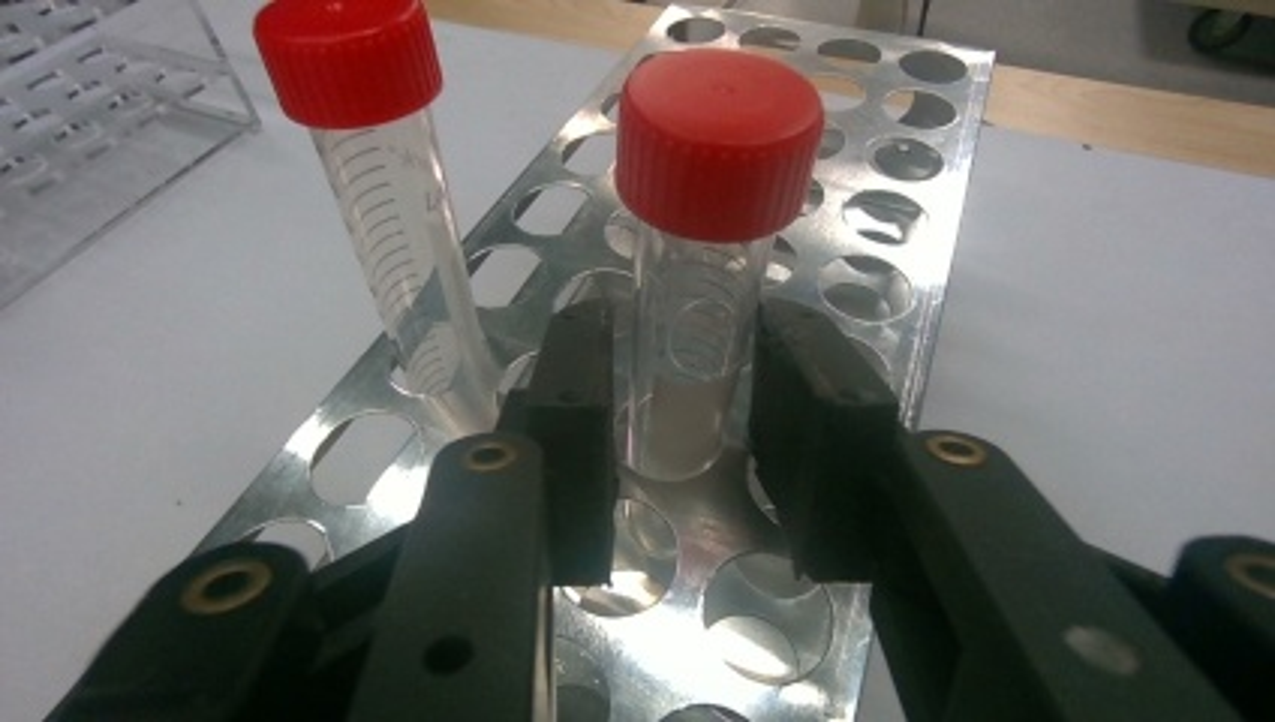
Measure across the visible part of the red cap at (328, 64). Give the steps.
True size ≈ 2.0 cm
Opposite edges: (266, 64), (437, 64)
Size in pixels = 437 - 266 = 171 px
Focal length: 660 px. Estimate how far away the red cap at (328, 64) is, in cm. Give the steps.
Distance = focal length × true size / size in pixels = 660 × 2.0 / 171 = 7.7 cm
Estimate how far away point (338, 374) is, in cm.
21.7
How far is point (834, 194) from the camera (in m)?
0.150
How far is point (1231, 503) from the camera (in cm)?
18.0
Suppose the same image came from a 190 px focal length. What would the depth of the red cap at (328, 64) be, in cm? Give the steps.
Distance = focal length × true size / size in pixels = 190 × 2.0 / 171 = 2.2 cm
